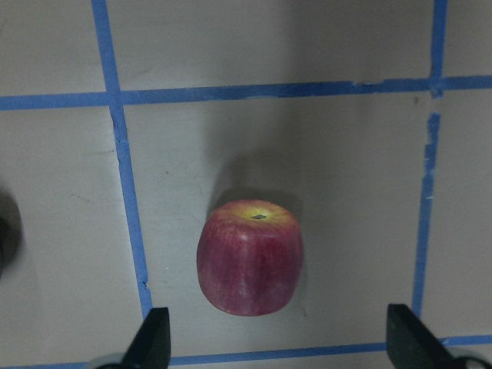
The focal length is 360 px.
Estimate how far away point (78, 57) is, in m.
0.246
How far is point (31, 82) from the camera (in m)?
0.249
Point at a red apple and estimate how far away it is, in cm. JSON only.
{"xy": [250, 245], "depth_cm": 22.7}
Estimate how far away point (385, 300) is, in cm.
32.7
